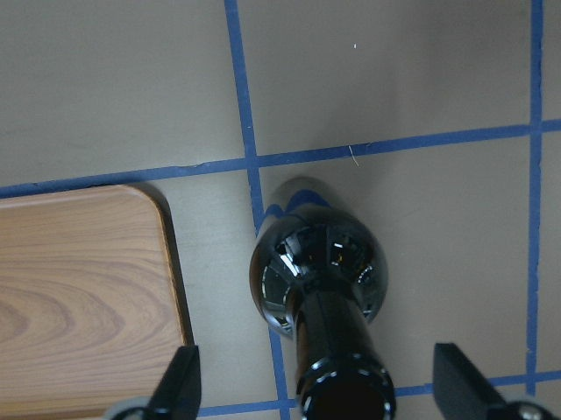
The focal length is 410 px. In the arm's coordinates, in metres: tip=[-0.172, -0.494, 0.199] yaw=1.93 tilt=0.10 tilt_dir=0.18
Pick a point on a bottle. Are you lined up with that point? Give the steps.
Bottle: at (318, 271)
Where the gripper would land: (301, 227)
Error right in the image ≈ 0.004 m
Error up in the image ≈ 0.024 m (as if seen from straight overhead; perspective puts the point's pixel below the landing spot)
Image right, in the arm's axes = (cos(yaw), sin(yaw)) = (cos(1.93), sin(1.93)) = (-0.352, 0.936)
Image up, in the arm's axes = (-sin(yaw), cos(yaw)) = (-0.936, -0.352)
Move = error right × image right + error up × image up = 0.004 × (-0.352, 0.936) + 0.024 × (-0.936, -0.352) = (-0.024, -0.005) m
New position = tip + move = (-0.172, -0.494) + (-0.024, -0.005) = (-0.196, -0.499) m
Length of the move = √((-0.024)² + (-0.005)²) = 0.025 m
Lined up (within 0.02 m)? 0.025 ≥ 0.02, so no
